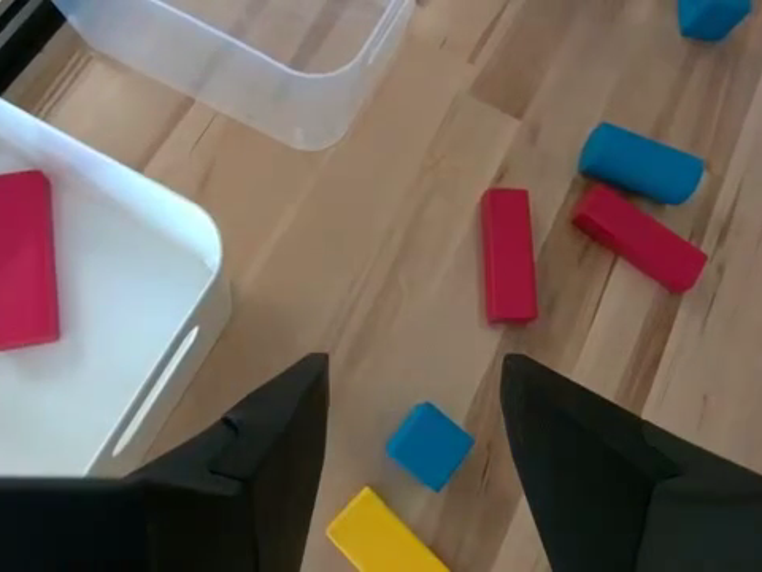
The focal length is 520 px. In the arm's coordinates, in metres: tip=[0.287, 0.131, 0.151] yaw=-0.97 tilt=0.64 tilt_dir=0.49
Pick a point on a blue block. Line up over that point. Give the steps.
Blue block: at (431, 444)
Where the gripper would land: (372, 418)
Gap right in the image ~ 0.025 m
Gap up in the image ~ -0.013 m
Image right, in the arm's axes = (cos(yaw), sin(yaw)) = (cos(-0.97), sin(-0.97)) = (0.565, -0.825)
Image up, in the arm's axes = (-sin(yaw), cos(yaw)) = (0.825, 0.565)
Move = gap right * image right + gap up * image up = 0.025 * (0.565, -0.825) + (-0.013) * (0.825, 0.565) = (0.003, -0.028) m
Target = tip + move = (0.287, 0.131) + (0.003, -0.028) = (0.290, 0.103) m
Length of the move = sqrt(0.003**2 + (-0.028)**2) = 0.028 m
Lined up to begin with (within 0.02 m)? 0.028 >= 0.02, so no
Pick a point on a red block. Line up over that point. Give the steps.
Red block: at (18, 248)
Where the gripper would land: (372, 418)
Gap right in the image ~ -0.182 m
Gap up in the image ~ 0.082 m
Image right, in the arm's axes = (cos(yaw), sin(yaw)) = (cos(-0.97), sin(-0.97)) = (0.565, -0.825)
Image up, in the arm's axes = (-sin(yaw), cos(yaw)) = (0.825, 0.565)
Move = gap right * image right + gap up * image up = -0.182 * (0.565, -0.825) + 0.082 * (0.825, 0.565) = (-0.035, 0.196) m
Target = tip + move = (0.287, 0.131) + (-0.035, 0.196) = (0.252, 0.327) m
Length of the move = sqrt((-0.035)**2 + 0.196**2) = 0.199 m
Lined up to begin with (within 0.02 m)? 0.199 >= 0.02, so no
